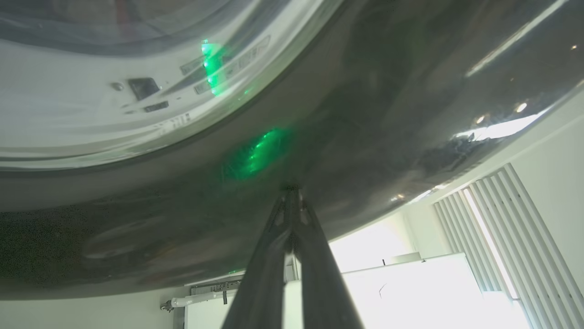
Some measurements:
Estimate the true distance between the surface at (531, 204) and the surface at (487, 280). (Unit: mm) The straight-line distance between the surface at (531, 204) and the surface at (487, 280) is 727 millimetres.
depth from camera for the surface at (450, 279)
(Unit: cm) From the viewpoint of this photo, the surface at (450, 279) is 133.1 centimetres away.
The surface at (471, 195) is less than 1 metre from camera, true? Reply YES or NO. NO
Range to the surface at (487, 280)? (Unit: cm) The surface at (487, 280) is at a depth of 183.9 centimetres.
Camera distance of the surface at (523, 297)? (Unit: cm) Along the camera's viewing axis, the surface at (523, 297) is 158.7 centimetres out.
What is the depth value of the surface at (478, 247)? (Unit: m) The camera is separated from the surface at (478, 247) by 1.938 metres.
